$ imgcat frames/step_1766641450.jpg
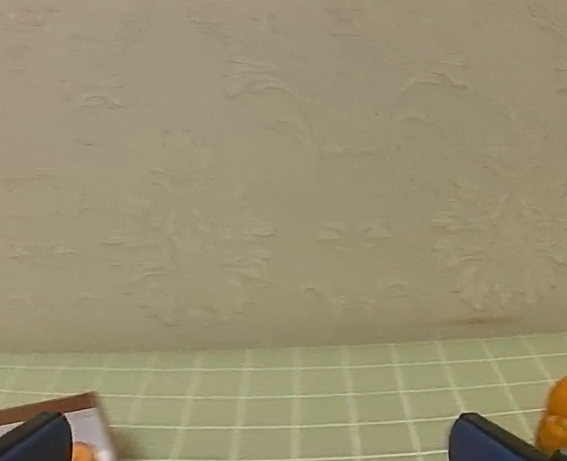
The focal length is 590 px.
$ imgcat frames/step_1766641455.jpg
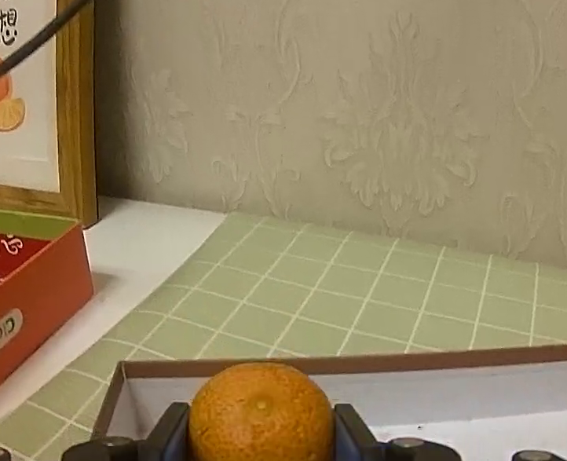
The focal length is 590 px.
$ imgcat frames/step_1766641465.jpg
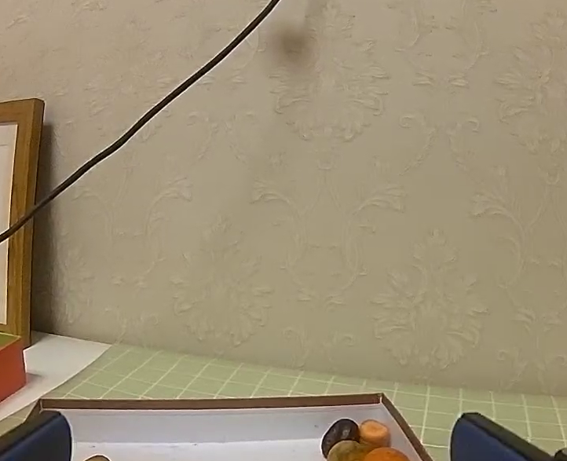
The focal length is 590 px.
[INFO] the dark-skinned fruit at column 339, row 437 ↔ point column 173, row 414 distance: 155 mm
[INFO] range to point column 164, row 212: 759 mm
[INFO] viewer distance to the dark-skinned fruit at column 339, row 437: 491 mm
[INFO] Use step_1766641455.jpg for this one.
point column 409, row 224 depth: 500 mm
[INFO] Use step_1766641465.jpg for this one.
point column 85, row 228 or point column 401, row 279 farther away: point column 85, row 228
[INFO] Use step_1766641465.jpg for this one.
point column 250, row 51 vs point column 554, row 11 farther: point column 250, row 51
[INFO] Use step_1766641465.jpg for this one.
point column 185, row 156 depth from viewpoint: 741 mm
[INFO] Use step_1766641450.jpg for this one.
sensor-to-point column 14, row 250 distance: 480 mm
